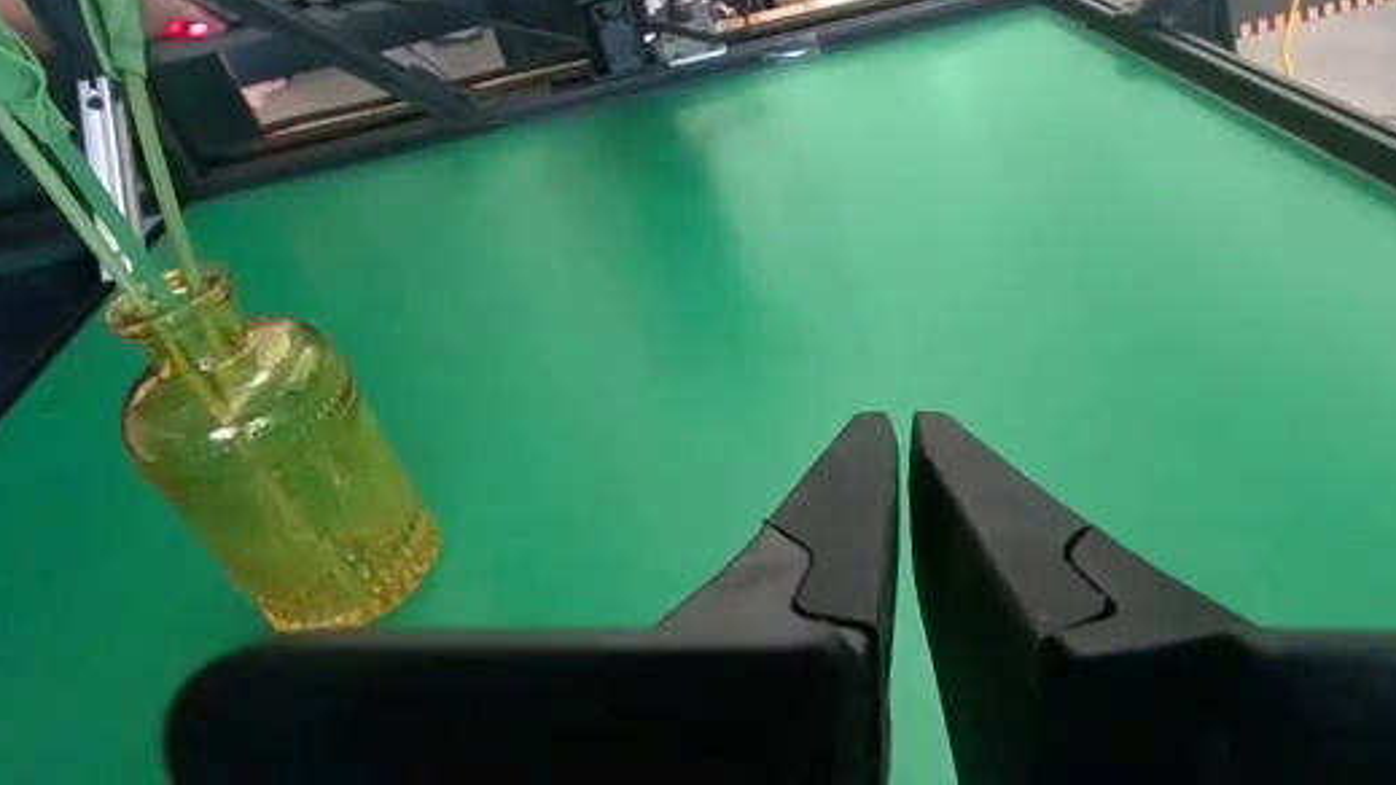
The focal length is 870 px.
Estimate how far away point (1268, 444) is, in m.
0.304
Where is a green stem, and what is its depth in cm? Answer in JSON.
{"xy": [192, 270], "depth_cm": 25.4}
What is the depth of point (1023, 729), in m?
0.062
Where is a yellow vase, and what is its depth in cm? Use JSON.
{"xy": [251, 431], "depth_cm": 25.6}
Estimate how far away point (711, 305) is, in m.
0.435
